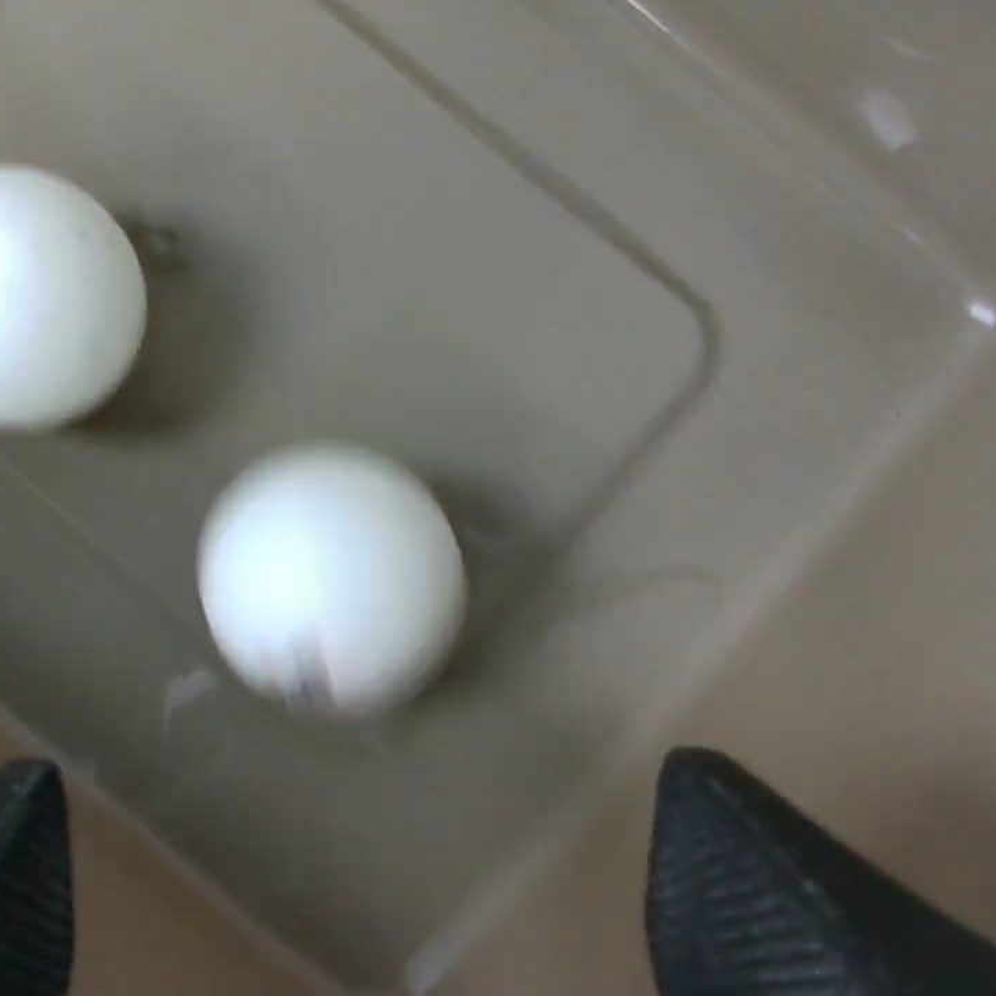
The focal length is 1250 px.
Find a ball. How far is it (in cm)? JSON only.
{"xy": [7, 264], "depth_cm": 17.5}
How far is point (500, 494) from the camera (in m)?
0.211
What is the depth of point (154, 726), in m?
0.211
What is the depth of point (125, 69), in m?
0.214
